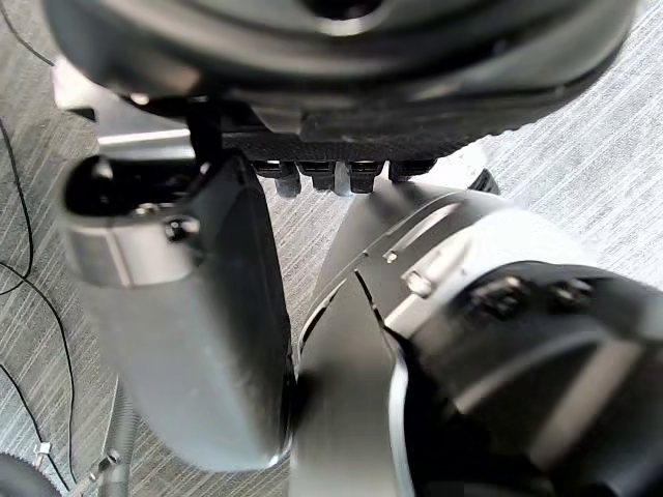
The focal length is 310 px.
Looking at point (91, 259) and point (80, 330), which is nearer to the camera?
point (91, 259)

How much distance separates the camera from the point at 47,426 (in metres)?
0.783

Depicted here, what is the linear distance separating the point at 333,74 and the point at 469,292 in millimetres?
50

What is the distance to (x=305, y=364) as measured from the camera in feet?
0.293

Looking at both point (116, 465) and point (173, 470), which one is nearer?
point (116, 465)

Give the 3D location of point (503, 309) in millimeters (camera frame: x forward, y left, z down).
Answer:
(61, -32, 11)

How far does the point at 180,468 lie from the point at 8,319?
0.543m

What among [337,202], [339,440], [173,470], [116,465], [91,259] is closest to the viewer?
[91,259]

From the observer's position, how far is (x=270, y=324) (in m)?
0.066

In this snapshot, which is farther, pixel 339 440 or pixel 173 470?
pixel 173 470

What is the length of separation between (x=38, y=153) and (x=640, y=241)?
1155mm

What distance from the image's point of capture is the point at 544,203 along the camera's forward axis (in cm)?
57.7

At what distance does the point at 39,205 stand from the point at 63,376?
415 mm

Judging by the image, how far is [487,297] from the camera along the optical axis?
0.212 ft

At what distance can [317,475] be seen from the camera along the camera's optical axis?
6.8cm

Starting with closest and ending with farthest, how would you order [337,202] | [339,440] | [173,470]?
1. [339,440]
2. [337,202]
3. [173,470]

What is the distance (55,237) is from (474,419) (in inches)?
32.75

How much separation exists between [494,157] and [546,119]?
0.337ft

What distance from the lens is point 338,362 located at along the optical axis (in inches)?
3.05

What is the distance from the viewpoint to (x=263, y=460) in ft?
0.237

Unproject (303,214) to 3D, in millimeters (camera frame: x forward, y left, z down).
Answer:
(593, 68, -72)

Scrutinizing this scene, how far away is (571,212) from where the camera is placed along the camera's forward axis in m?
0.581

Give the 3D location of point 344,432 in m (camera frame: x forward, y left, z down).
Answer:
(0.066, -0.001, 0.038)
